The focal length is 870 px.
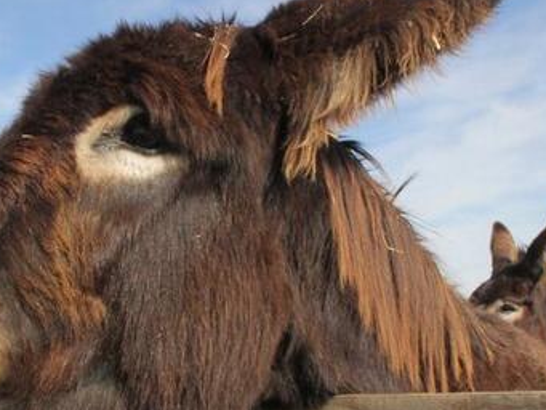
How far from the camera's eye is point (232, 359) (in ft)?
6.12

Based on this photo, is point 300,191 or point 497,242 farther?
point 497,242

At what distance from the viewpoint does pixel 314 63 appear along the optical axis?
6.56ft

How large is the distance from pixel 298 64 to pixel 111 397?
2.81ft

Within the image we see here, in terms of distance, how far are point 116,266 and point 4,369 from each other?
1.03ft

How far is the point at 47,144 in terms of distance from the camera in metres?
1.91

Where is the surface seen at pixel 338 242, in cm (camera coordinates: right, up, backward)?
(15, -9, -208)

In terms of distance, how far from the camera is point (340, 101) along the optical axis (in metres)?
1.97

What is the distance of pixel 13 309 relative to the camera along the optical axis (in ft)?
5.76

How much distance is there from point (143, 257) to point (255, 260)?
258 millimetres

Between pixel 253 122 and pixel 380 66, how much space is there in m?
0.31

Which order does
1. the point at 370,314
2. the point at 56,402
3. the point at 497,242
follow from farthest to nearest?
the point at 497,242 → the point at 370,314 → the point at 56,402

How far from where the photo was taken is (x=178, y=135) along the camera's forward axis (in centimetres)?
193

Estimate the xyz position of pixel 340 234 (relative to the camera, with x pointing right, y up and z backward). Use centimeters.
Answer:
(16, -7, -209)

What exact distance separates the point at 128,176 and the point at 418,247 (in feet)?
2.88

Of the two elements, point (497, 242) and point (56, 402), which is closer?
point (56, 402)

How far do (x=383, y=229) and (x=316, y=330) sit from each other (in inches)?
14.7

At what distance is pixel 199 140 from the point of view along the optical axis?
1936 millimetres

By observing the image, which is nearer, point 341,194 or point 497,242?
point 341,194

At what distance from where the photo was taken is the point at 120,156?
1942mm

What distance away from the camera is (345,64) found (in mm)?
1972

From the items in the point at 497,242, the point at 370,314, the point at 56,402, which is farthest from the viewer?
the point at 497,242

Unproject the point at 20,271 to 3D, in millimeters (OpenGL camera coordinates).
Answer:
(-522, -137, -1768)
